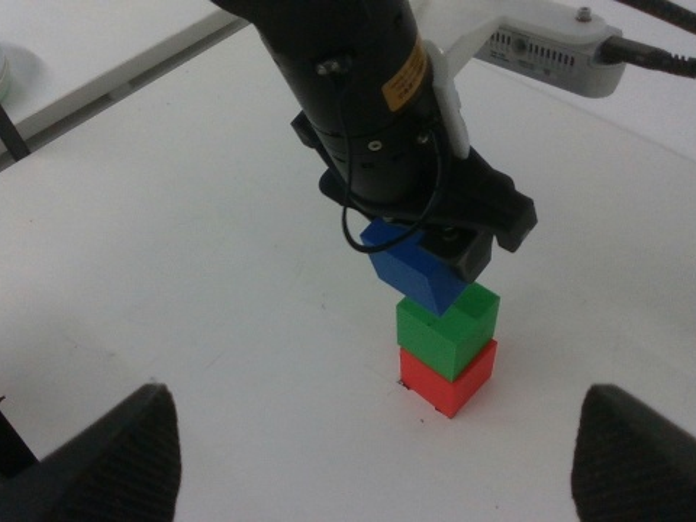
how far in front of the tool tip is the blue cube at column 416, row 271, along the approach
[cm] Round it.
24 cm.

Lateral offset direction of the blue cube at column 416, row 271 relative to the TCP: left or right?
Right.

